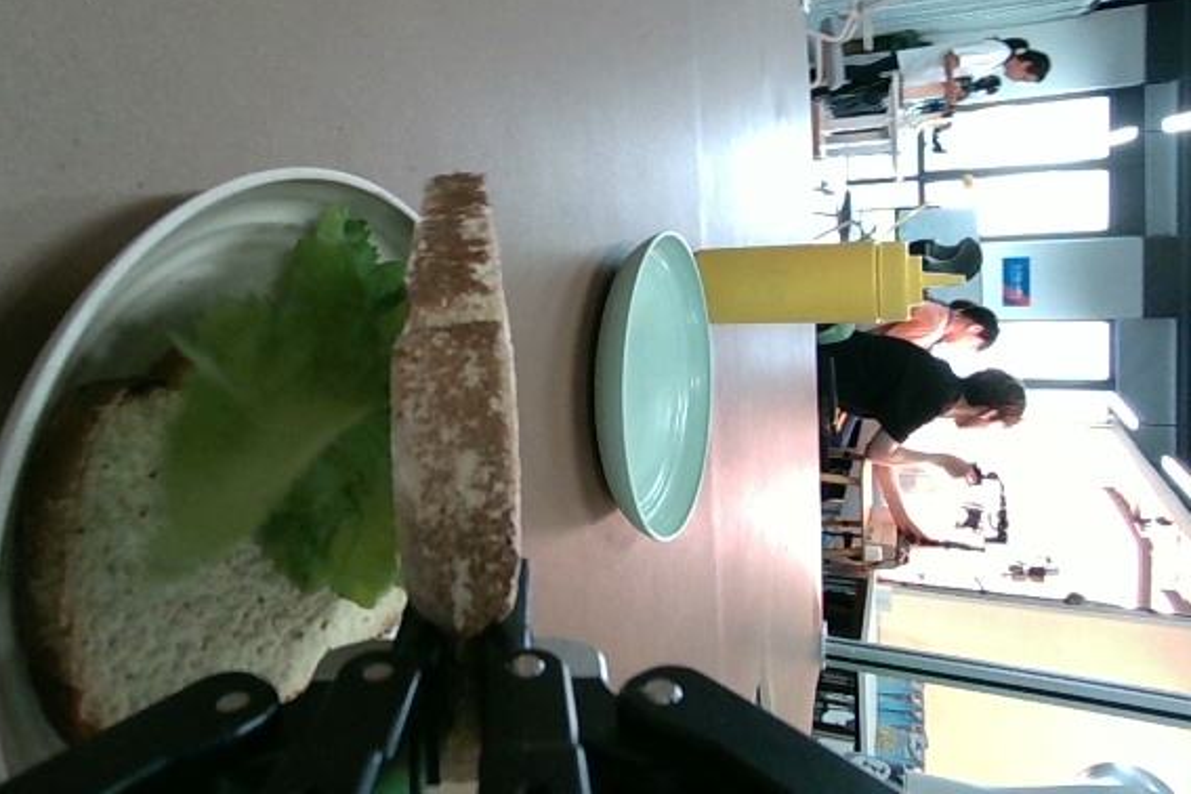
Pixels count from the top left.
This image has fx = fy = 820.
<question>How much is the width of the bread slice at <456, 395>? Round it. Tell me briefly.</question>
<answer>2 cm wide.</answer>
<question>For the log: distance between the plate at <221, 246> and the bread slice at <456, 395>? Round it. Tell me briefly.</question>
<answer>Roughly 11 cm.</answer>
